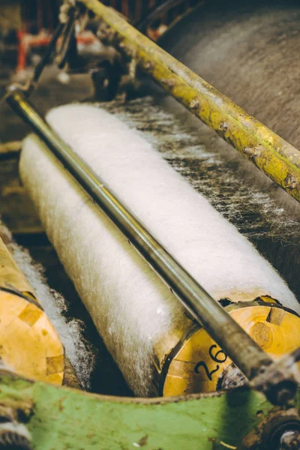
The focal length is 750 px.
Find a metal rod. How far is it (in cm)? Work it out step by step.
Location: (150, 248)
Endpoints: (8, 93), (260, 370)
Size in the image = sqrt((260 - 8)^2 + (370 - 93)^2) = 374 px
Physical size ≈ 105.0 cm
Depth = focal length * physical size / size in the image = 750 * 105.0 / 374 = 210.6 cm
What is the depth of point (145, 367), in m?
2.157
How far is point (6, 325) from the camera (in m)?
2.049
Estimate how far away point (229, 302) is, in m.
2.061
